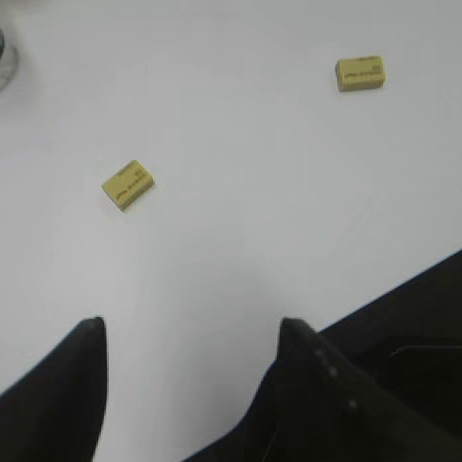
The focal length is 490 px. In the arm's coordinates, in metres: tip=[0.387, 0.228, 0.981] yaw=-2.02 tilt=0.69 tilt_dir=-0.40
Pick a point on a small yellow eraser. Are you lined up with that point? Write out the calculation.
Small yellow eraser: at (132, 180)
Going straight down, the gripper lands at: (197, 378)
Gap right in the image ≈ -0.045 m
Gap up in the image ≈ 0.133 m
Image right, in the arm's axes = (cos(yaw), sin(yaw)) = (cos(-2.02), sin(-2.02)) = (-0.434, -0.901)
Image up, in the arm's axes = (-sin(yaw), cos(yaw)) = (0.901, -0.434)
Move = gap right × image right + gap up × image up = -0.045 × (-0.434, -0.901) + 0.133 × (0.901, -0.434) = (0.139, -0.017) m
Goal = tip + move = (0.387, 0.228) + (0.139, -0.017) = (0.526, 0.211) m
Distance to move = √(0.139² + (-0.017)²) = 0.140 m
Lined up (within 0.02 m)? 0.140 ≥ 0.02, so no
